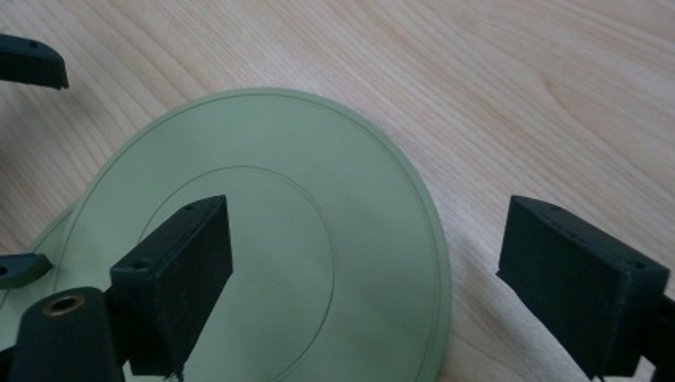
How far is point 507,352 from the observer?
12.0 cm

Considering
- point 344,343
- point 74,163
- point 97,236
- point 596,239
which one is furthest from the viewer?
point 74,163

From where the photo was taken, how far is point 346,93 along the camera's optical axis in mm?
161

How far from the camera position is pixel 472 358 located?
122 millimetres

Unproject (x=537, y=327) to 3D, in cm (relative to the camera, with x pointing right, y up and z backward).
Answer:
(7.0, -4.8, -12.1)

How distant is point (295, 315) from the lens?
0.121 metres

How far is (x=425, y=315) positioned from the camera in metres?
0.114

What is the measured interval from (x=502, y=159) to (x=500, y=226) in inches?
1.08

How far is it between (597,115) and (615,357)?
0.361 feet

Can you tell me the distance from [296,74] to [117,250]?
0.111 metres

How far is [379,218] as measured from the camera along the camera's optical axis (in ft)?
0.414

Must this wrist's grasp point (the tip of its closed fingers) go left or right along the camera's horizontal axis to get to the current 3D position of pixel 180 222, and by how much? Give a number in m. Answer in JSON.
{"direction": "left", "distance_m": 0.044}

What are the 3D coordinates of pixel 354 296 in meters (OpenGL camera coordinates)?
(0.006, -0.037, -0.119)

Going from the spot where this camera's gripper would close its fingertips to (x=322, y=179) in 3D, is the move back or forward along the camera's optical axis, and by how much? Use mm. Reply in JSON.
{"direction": "forward", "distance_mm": 21}

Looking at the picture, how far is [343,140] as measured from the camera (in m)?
0.138

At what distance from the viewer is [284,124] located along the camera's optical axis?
144 millimetres

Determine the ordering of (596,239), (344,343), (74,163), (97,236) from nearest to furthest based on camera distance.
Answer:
(596,239) → (344,343) → (97,236) → (74,163)

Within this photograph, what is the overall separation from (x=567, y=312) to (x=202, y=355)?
11.4 cm

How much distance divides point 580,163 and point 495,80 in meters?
0.048

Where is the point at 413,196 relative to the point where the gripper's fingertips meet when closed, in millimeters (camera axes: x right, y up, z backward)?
(19, 4, -15)

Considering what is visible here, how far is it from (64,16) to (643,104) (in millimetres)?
308

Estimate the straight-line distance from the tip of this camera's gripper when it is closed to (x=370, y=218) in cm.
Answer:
1.5

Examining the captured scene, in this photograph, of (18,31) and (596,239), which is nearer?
(596,239)

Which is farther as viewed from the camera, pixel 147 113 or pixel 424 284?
pixel 147 113

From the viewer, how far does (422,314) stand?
11.4cm

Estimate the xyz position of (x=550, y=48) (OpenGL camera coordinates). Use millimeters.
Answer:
(92, 62, -149)

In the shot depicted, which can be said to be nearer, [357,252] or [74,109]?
[357,252]
